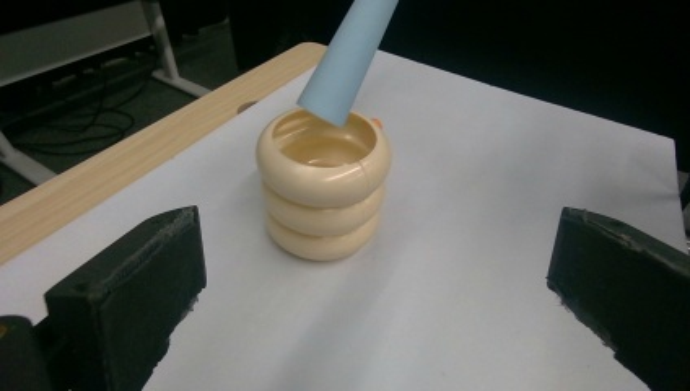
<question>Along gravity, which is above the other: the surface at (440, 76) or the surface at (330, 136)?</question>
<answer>surface at (330, 136)</answer>
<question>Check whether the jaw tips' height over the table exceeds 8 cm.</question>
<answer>yes</answer>
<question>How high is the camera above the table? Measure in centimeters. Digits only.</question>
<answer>25.8</answer>
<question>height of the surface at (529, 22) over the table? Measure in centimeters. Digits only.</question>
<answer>6.8</answer>
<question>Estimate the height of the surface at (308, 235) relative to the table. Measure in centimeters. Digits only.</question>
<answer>3.4</answer>
